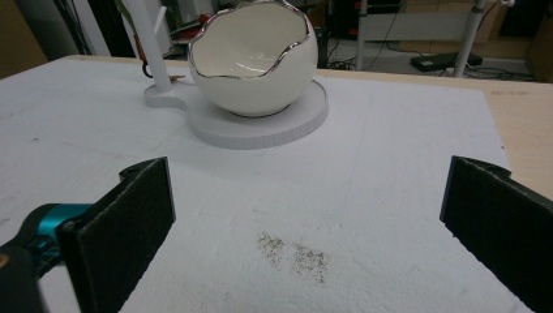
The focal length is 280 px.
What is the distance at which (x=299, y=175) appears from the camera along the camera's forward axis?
0.247m

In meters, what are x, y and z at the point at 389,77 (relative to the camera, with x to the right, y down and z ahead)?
(0.170, -0.118, 0.424)

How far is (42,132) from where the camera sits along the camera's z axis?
0.352m

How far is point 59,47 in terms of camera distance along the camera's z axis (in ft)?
6.128

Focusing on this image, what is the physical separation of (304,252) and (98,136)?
0.932ft

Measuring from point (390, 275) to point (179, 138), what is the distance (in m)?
0.243

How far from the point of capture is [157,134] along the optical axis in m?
0.322

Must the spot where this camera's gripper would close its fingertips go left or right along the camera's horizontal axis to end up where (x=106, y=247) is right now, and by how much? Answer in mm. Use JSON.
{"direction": "left", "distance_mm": 45}

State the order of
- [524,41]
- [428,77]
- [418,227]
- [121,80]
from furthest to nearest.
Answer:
1. [524,41]
2. [121,80]
3. [428,77]
4. [418,227]

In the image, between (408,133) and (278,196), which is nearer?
(278,196)

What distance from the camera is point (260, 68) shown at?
0.334 metres

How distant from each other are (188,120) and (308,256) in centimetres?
22.8

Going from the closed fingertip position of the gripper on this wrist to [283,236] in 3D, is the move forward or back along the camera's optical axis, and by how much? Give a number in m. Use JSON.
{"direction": "forward", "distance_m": 0.085}

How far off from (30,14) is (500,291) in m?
2.546

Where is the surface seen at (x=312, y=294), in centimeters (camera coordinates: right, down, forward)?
(2.1, 8.0, 16.4)

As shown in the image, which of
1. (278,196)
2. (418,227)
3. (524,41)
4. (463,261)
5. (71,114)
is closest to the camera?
(463,261)

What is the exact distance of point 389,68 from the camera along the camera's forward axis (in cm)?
204.0

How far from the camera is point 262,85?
255 mm

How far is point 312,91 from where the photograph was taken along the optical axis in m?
0.342

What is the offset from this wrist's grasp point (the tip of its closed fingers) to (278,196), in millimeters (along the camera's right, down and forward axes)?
(-7, 26, 117)

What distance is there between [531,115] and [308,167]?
285mm

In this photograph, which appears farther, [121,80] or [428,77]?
[121,80]

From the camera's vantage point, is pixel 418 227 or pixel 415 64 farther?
pixel 415 64

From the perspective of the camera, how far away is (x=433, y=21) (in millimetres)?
1544

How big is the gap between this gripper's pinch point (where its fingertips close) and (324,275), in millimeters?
92

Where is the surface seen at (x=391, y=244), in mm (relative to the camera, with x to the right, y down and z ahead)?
(76, 58, 186)

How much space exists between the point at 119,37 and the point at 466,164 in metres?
1.838
